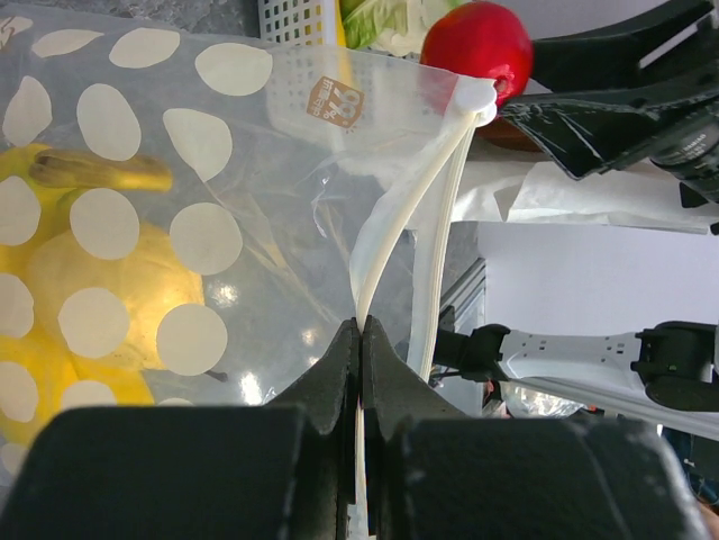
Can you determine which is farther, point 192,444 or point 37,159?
point 37,159

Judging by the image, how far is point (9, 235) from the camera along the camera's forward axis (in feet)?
0.59

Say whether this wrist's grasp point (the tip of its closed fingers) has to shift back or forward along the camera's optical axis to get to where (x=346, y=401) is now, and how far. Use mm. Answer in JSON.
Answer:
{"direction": "back", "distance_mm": 68}

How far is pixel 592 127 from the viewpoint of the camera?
0.29 m

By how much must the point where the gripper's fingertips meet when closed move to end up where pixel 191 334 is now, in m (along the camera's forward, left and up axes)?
(0.027, 0.069, -0.007)

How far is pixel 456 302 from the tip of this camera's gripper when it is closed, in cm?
76.3

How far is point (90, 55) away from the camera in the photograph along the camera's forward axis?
20.3 cm

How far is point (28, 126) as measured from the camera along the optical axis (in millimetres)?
196

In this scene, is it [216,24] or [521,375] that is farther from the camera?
[521,375]

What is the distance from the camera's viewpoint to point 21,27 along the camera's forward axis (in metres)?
0.22

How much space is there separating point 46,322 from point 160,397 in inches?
2.17

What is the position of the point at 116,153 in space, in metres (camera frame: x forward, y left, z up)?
(0.190, 0.109, 0.052)

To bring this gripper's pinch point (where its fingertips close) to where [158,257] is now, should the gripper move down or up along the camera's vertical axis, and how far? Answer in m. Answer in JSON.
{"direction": "up", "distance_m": 0.025}

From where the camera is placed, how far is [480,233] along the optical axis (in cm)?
97.3

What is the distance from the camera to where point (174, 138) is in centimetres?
19.4

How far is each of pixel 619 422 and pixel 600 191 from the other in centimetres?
53.4

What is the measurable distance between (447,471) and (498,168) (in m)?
0.60

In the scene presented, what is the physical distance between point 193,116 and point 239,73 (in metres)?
0.03

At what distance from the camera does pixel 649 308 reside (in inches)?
33.94

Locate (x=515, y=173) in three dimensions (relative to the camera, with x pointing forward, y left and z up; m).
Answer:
(0.570, -0.194, 0.127)

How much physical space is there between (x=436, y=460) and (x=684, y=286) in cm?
98.0

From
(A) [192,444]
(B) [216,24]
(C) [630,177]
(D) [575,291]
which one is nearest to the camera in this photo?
(A) [192,444]

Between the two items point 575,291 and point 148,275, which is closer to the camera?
point 148,275

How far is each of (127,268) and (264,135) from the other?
83 millimetres

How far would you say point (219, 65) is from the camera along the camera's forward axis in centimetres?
20.3

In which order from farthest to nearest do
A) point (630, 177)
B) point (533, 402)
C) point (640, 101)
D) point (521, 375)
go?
point (533, 402)
point (521, 375)
point (630, 177)
point (640, 101)

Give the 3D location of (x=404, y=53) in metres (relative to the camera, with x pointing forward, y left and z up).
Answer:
(0.455, -0.040, 0.227)
